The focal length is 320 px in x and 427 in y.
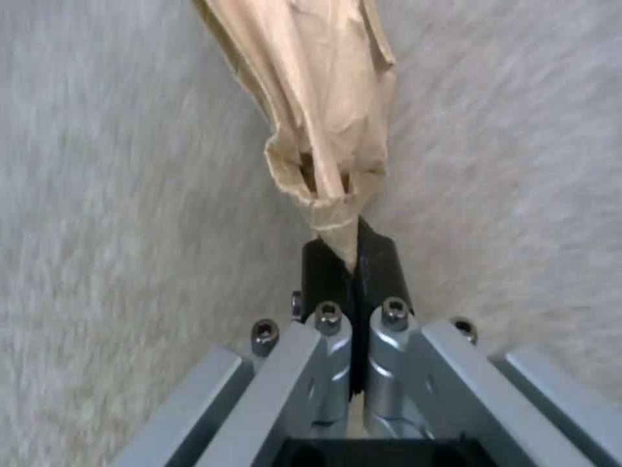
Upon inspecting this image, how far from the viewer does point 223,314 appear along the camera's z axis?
0.170m

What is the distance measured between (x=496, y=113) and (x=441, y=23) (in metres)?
0.058

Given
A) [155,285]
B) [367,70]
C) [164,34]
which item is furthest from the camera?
[164,34]

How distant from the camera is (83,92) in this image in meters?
0.197

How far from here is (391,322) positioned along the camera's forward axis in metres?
0.092

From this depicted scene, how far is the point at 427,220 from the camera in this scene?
0.595 feet

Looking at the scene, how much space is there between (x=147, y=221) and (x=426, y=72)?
18.4 cm

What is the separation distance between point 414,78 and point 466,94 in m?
0.033

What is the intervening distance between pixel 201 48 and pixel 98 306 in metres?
0.131

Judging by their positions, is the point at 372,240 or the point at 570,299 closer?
the point at 372,240

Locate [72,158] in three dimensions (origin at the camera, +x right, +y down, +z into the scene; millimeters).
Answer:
(-143, -34, 188)

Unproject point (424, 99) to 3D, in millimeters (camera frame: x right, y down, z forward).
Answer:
(71, -63, 197)

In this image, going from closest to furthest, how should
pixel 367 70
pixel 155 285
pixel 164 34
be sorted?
pixel 367 70
pixel 155 285
pixel 164 34

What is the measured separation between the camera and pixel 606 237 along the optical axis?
7.07 inches

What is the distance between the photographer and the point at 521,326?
0.555 ft

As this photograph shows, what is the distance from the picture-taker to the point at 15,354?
0.540ft

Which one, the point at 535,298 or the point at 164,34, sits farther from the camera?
the point at 164,34

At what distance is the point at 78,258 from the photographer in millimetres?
175

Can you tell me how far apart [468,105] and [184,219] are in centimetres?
18.0

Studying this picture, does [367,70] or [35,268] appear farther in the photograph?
[35,268]

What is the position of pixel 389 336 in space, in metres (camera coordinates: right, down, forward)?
(0.022, 0.022, 0.090)

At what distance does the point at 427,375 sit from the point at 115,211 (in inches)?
7.03

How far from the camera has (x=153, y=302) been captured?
0.170m
